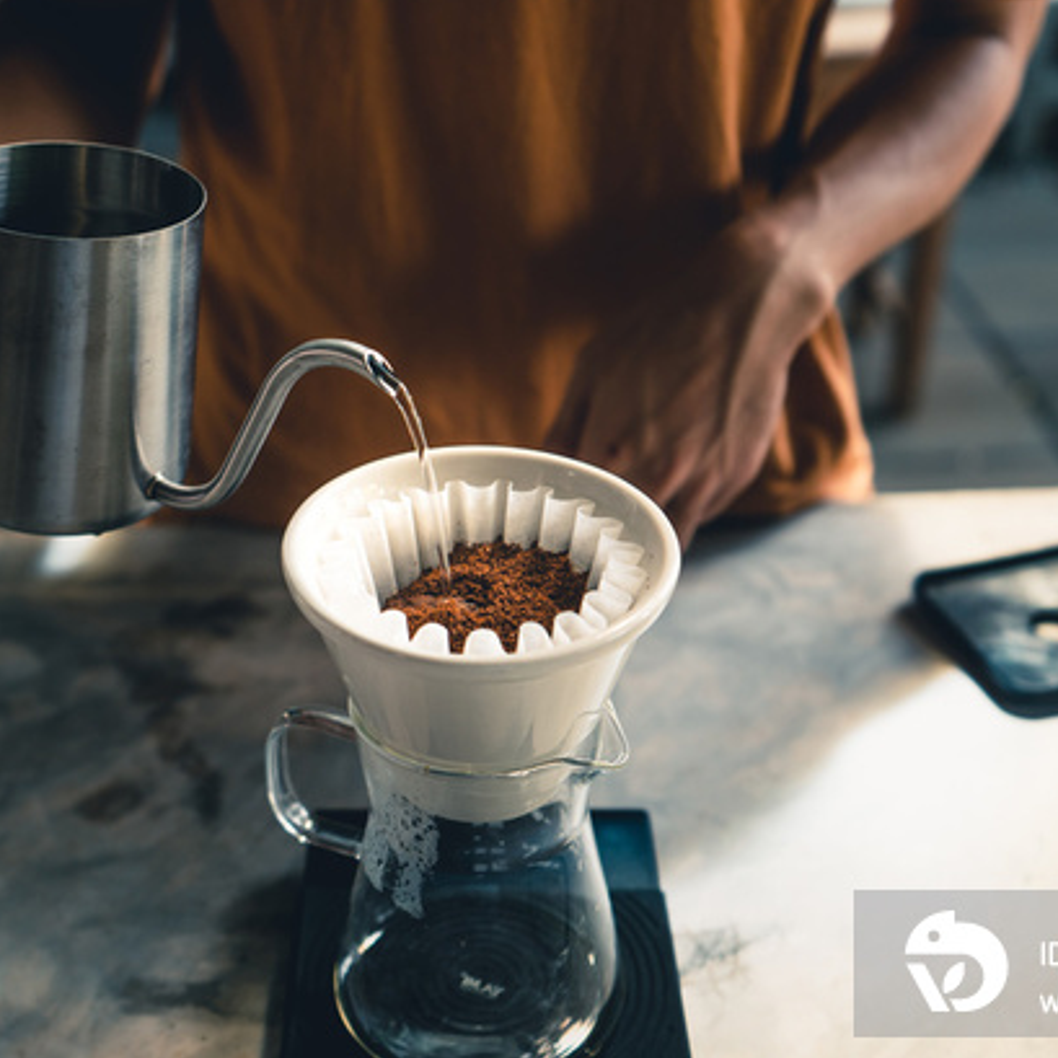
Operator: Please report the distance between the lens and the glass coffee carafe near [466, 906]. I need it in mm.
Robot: around 579mm
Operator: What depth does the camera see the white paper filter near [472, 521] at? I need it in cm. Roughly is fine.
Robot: around 57cm
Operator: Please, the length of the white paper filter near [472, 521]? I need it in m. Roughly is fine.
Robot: around 0.10m
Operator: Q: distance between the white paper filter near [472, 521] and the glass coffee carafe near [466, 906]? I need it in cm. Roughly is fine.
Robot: around 12cm
